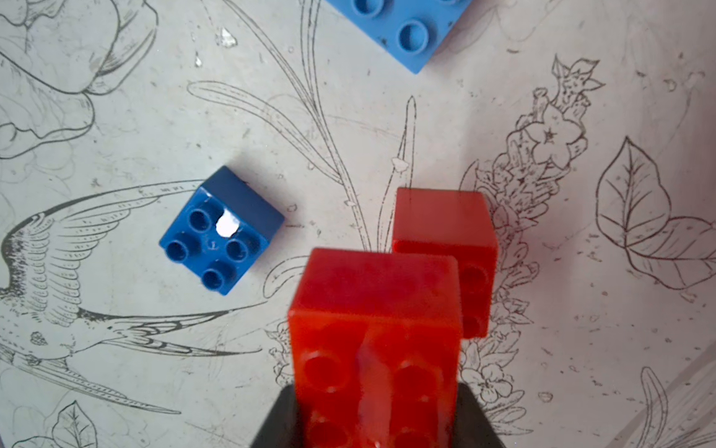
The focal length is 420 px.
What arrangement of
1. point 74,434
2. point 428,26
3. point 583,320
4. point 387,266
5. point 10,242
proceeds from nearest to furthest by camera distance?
1. point 387,266
2. point 428,26
3. point 583,320
4. point 10,242
5. point 74,434

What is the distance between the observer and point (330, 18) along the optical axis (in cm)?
13.6

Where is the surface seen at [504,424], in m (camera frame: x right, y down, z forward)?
(0.069, 0.085, 0.204)

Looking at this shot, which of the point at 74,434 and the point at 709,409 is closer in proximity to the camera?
the point at 709,409

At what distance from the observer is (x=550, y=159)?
0.147 meters

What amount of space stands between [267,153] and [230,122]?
1.8 centimetres

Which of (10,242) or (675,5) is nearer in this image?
(675,5)

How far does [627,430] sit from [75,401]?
271mm

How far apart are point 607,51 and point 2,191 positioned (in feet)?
0.800

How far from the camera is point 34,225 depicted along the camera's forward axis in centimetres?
19.1

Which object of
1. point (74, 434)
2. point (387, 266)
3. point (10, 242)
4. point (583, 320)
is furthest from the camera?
point (74, 434)

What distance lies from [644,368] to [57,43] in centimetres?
26.2

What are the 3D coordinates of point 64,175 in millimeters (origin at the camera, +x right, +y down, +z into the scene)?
(-122, -20, 177)

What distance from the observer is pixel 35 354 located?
22.4cm

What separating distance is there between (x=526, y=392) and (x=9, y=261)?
0.791 feet

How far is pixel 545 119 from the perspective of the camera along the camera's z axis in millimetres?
141

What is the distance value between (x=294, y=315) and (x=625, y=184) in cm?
13.1

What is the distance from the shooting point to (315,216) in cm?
17.0

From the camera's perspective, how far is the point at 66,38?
0.498 feet

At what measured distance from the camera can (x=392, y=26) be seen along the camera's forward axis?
11.7cm

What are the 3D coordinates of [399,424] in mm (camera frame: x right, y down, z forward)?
(8, 35, 84)

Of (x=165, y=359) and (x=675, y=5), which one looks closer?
(x=675, y=5)

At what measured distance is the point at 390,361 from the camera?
8.0 cm
